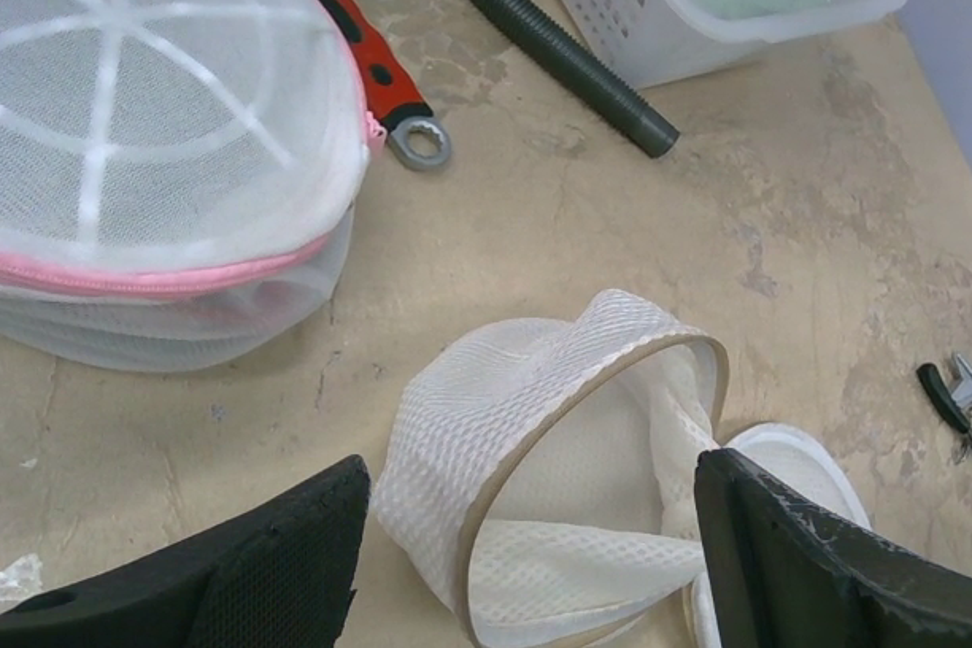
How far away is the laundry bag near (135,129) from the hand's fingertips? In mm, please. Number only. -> 155
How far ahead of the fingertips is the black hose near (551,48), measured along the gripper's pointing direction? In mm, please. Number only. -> 342
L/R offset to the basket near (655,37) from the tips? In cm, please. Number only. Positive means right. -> 5.3
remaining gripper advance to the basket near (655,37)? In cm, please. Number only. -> 32.0
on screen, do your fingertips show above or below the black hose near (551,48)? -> below
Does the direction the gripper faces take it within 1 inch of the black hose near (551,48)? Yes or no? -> no
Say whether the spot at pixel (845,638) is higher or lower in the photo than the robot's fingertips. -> lower
